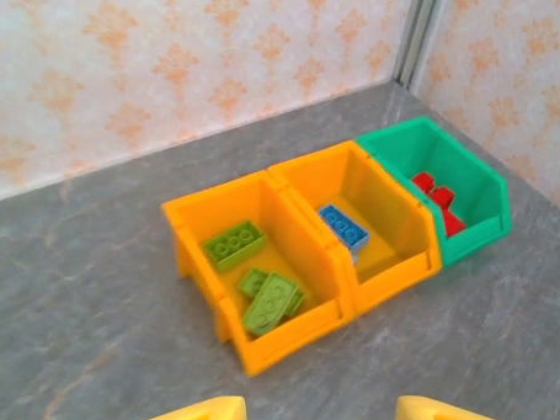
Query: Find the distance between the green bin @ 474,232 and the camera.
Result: 21.2 inches
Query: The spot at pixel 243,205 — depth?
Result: 20.9 inches
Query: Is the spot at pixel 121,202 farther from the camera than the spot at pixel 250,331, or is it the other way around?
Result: the spot at pixel 121,202
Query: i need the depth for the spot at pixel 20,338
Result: 18.0 inches
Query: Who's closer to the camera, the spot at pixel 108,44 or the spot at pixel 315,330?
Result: the spot at pixel 315,330
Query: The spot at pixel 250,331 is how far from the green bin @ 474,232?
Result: 10.9 inches
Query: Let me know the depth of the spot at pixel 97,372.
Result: 17.3 inches
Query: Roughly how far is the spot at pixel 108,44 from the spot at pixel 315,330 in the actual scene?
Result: 15.3 inches
